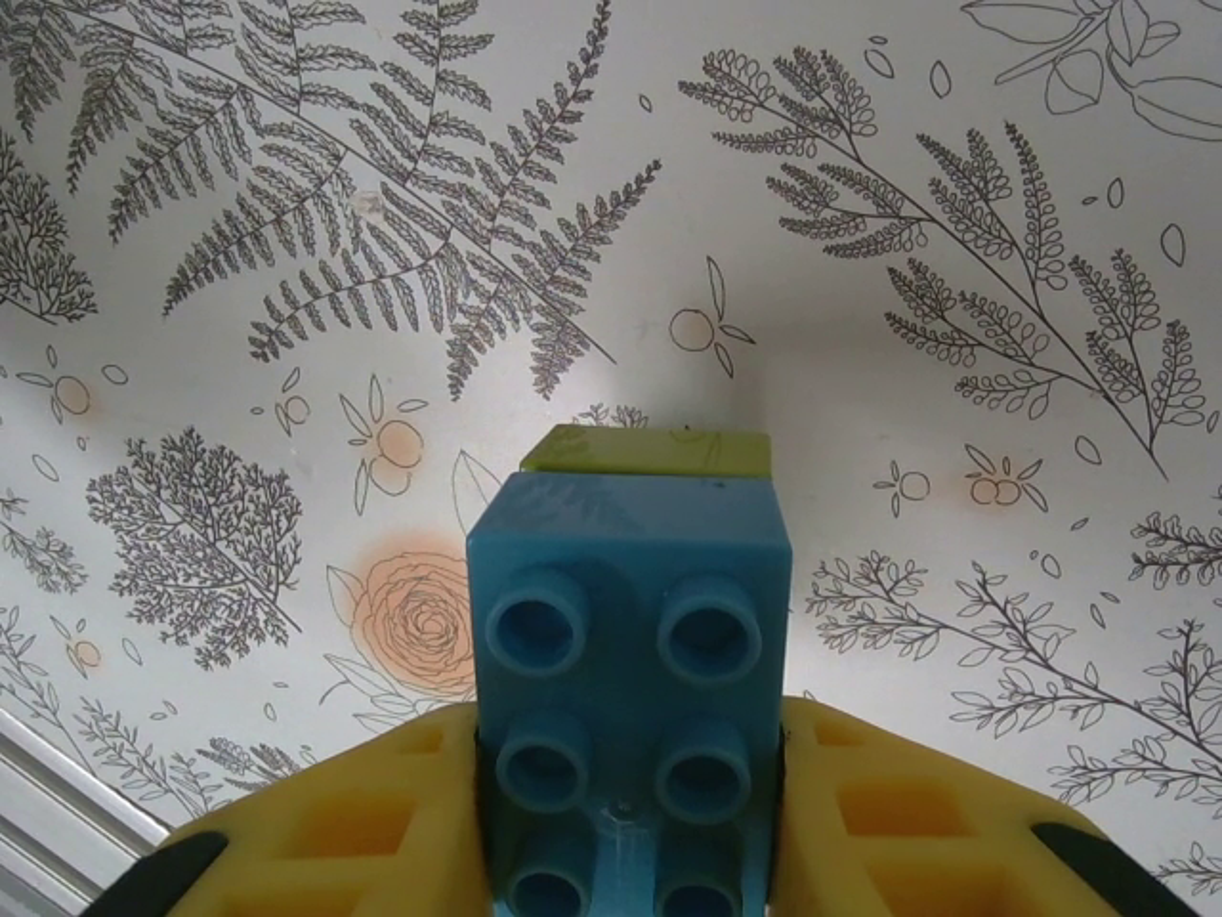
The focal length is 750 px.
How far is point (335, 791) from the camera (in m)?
0.071
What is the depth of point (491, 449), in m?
0.157
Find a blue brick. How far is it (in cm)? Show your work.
Position in the image: (631, 593)
Endpoints: (478, 694), (779, 694)
Apparent span = 779 - 478 = 301 px
Real span ≈ 3.0 cm
Distance from the camera = focal length * real span / apparent span = 750 * 3.0 / 301 = 7.5 cm
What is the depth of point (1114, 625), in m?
0.145
